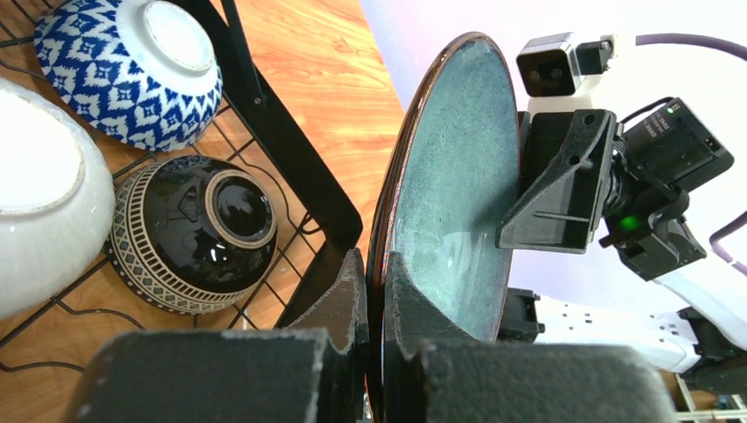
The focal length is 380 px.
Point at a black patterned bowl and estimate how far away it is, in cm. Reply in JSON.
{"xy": [190, 246], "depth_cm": 21.9}
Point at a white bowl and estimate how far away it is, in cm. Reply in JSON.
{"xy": [55, 176], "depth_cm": 15.8}
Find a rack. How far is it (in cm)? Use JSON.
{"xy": [255, 137], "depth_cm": 36.3}
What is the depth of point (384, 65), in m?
0.781
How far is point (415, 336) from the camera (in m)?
0.073
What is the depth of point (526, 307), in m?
0.502
